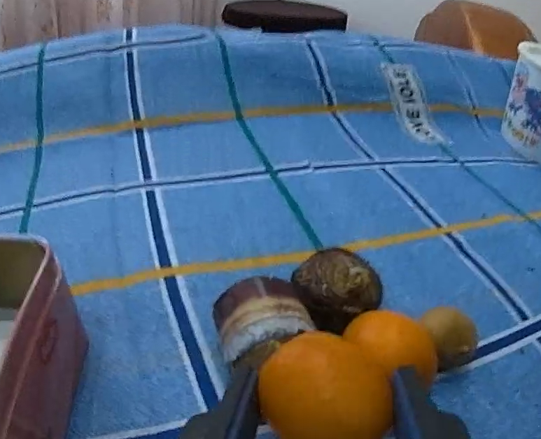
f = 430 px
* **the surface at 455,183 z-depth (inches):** 11.2
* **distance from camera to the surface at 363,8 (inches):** 85.9
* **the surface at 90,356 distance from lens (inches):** 6.2
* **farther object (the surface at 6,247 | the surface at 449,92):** surface at 449,92
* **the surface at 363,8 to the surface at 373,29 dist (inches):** 5.6
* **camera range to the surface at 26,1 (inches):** 40.5
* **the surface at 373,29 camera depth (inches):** 88.1
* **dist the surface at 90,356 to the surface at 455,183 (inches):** 10.0
